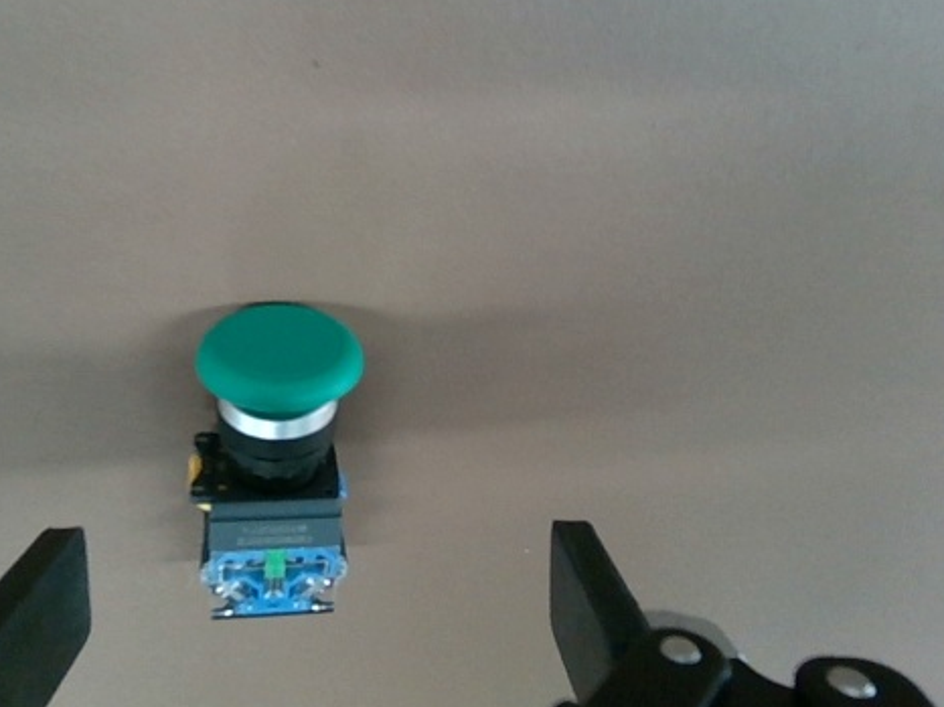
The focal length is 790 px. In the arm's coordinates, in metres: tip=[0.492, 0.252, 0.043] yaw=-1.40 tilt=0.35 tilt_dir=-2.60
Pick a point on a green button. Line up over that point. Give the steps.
Green button: at (278, 359)
Spot straight below the gripper: (314, 459)
Offset right in the picture ≈ -0.007 m
Offset up in the picture ≈ 0.027 m
Picture right, in the arm's axes = (cos(yaw), sin(yaw)) = (cos(-1.40), sin(-1.40)) = (0.170, -0.985)
Picture up, in the arm's axes = (-sin(yaw), cos(yaw)) = (0.985, 0.170)
Move = offset right · picture right + offset up · picture up = -0.007 · (0.170, -0.985) + 0.027 · (0.985, 0.170) = (0.025, 0.011) m
Goal = tip + move = (0.492, 0.252) + (0.025, 0.011) = (0.517, 0.263) m
Distance to move = √(0.025² + 0.011²) = 0.027 m
Lined up before moving (within 0.02 m)? 0.027 ≥ 0.02, so no
